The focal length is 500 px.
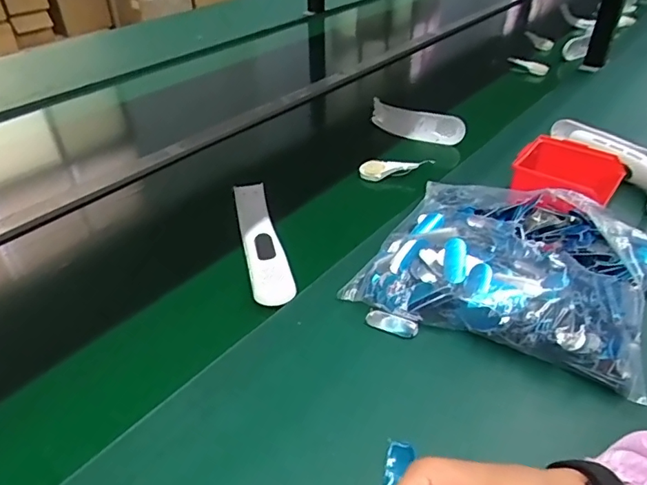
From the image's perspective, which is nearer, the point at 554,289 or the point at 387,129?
the point at 554,289

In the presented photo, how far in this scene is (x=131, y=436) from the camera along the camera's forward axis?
453mm

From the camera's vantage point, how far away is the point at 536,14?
2.03 meters

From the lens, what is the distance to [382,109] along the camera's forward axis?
3.180 feet

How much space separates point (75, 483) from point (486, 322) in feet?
1.33

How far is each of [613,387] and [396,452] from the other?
0.728 ft

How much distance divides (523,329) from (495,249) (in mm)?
104

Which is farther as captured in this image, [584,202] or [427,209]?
[427,209]

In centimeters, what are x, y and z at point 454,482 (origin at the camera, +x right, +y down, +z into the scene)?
(7.5, 13.7, 28.9)

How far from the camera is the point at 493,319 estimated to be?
521 millimetres

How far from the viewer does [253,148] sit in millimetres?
1786

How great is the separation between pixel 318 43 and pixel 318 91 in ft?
2.06

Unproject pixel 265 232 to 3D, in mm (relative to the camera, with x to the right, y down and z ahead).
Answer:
(-79, -14, 688)

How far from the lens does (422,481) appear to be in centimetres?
29.2

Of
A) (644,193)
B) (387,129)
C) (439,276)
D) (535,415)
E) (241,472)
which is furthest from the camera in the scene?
(387,129)

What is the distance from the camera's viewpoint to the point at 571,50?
124.9 cm

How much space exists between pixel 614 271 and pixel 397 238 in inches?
10.05

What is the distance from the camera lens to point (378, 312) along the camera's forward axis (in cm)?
57.5

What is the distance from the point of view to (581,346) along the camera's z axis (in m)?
0.49

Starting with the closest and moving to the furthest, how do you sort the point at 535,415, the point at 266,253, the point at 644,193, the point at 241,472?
the point at 241,472 → the point at 535,415 → the point at 266,253 → the point at 644,193

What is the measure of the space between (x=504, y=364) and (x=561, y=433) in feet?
0.26

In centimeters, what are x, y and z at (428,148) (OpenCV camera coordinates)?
(19.9, -17.8, 95.7)

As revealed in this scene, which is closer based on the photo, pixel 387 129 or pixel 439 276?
pixel 439 276
